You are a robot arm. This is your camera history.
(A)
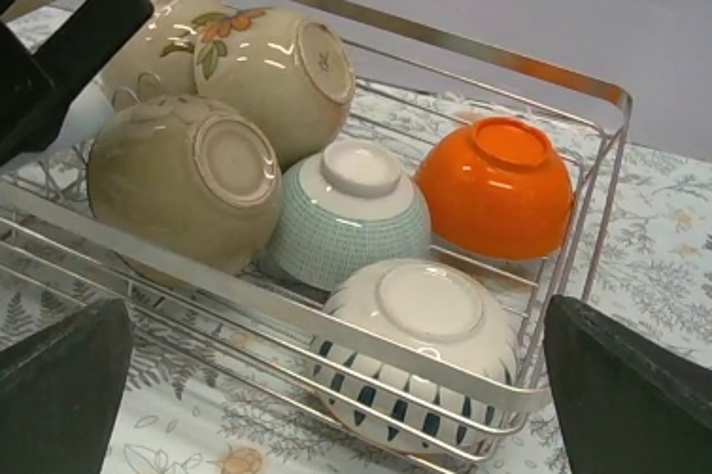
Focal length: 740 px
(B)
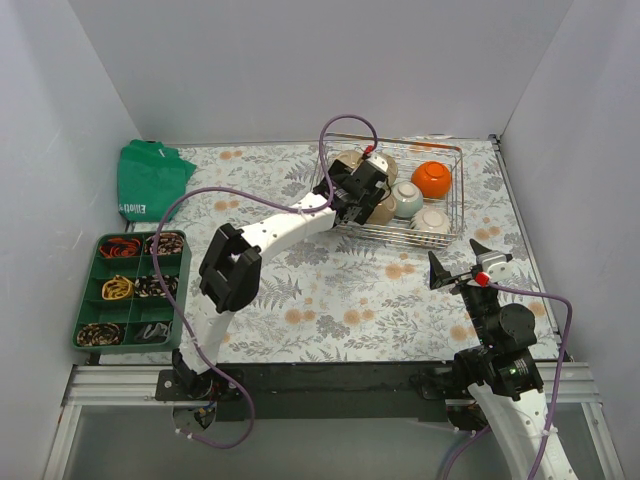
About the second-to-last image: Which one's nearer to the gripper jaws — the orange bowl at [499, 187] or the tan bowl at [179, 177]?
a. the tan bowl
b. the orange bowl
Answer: a.
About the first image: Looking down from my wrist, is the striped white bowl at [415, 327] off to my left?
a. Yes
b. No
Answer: b.
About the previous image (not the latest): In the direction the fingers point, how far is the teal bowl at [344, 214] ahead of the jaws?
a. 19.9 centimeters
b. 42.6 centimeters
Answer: a.
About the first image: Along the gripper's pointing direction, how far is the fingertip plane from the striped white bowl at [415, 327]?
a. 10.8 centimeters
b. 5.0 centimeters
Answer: a.
